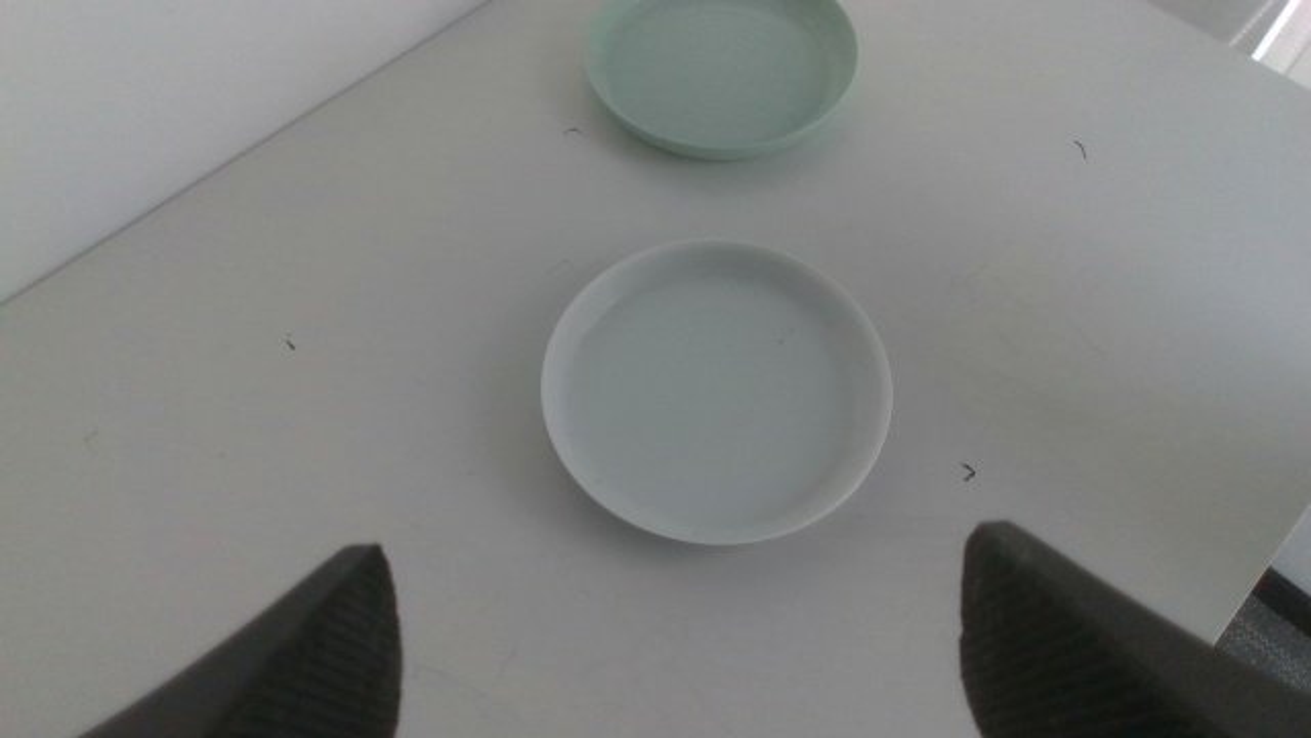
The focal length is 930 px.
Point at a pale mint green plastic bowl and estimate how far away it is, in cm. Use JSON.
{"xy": [722, 74], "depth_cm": 68.4}
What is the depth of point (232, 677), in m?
0.085
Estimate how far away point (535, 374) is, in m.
0.546
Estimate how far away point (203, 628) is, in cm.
46.1
